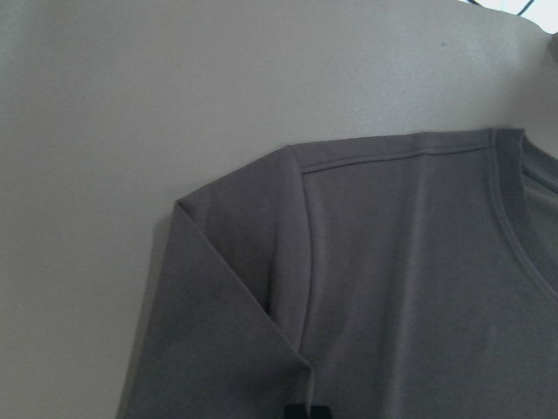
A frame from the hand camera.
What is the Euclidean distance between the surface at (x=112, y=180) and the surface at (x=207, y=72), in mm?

81 mm.

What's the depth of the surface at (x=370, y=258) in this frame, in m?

0.221 m.

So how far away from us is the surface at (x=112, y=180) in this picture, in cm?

20.4 cm.

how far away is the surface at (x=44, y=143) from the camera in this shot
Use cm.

20.1 cm.

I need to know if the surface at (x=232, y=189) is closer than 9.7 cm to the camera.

No.

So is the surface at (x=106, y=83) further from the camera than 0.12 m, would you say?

Yes.

